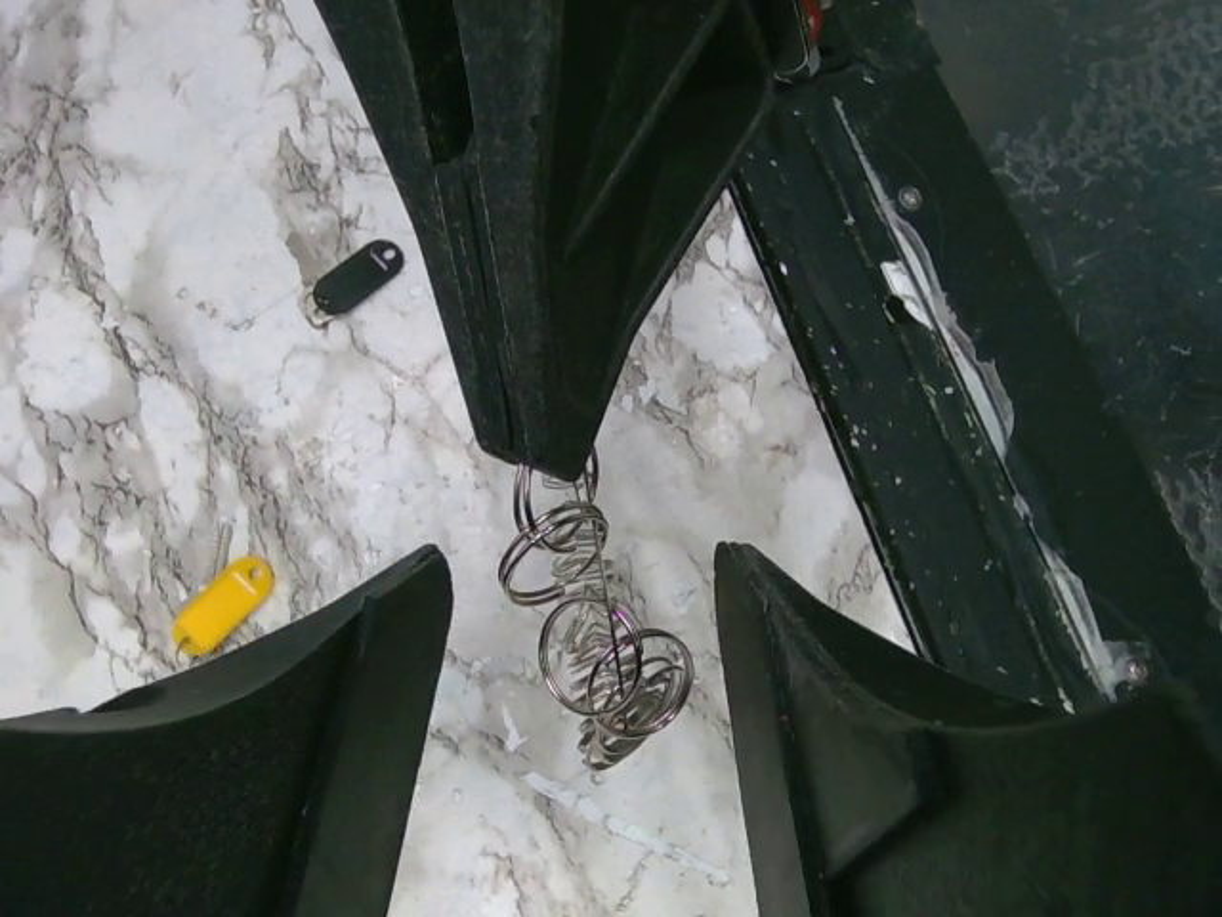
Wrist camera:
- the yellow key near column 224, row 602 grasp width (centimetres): 2.4
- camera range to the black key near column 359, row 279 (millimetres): 360
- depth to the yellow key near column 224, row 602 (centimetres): 32.1
